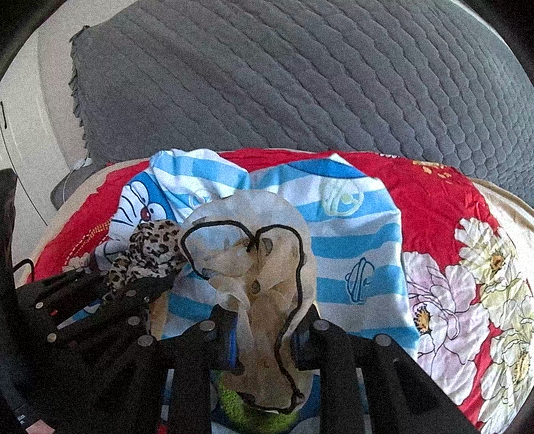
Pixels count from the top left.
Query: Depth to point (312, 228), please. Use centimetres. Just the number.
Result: 19.0
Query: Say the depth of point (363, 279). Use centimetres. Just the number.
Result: 15.0
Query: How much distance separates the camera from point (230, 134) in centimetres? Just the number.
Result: 41.8
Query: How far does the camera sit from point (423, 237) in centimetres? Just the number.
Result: 18.1
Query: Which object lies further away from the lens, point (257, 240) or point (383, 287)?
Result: point (383, 287)
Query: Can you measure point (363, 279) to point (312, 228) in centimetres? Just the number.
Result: 6.8
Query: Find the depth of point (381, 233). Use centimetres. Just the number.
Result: 15.4
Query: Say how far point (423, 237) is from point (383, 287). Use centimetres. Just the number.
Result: 11.7
